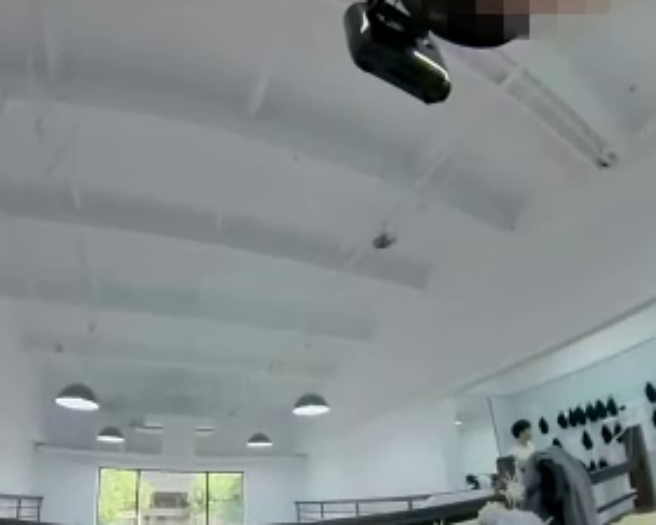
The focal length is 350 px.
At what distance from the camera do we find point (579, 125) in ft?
8.367

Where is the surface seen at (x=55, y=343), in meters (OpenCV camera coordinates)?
(-4.325, 1.076, 4.613)

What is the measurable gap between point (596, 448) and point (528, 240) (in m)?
3.038

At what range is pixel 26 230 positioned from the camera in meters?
3.263

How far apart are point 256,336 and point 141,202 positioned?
8.990 feet

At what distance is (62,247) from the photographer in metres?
3.576

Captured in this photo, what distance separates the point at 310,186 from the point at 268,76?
46.69 inches

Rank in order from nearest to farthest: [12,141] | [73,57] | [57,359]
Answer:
1. [73,57]
2. [12,141]
3. [57,359]

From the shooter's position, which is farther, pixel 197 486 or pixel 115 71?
pixel 197 486

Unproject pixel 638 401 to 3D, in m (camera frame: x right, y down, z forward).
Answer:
(3.954, 1.511, 3.396)

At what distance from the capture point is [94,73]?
2.259 metres

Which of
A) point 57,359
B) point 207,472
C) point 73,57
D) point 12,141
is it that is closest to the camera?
point 73,57

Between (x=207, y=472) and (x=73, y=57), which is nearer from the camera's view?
(x=73, y=57)

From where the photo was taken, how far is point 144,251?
3.901 m

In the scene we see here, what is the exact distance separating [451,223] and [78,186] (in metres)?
3.911

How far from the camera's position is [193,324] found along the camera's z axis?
193.89 inches

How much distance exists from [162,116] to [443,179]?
8.036 feet

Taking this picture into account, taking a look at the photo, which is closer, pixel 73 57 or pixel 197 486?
pixel 73 57

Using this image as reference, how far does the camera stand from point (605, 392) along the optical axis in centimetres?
381.5

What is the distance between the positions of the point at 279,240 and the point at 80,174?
2181 millimetres

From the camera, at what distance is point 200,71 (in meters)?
2.429

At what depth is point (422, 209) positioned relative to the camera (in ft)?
12.477

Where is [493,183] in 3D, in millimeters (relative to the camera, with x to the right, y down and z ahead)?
(1609, -816, 3393)
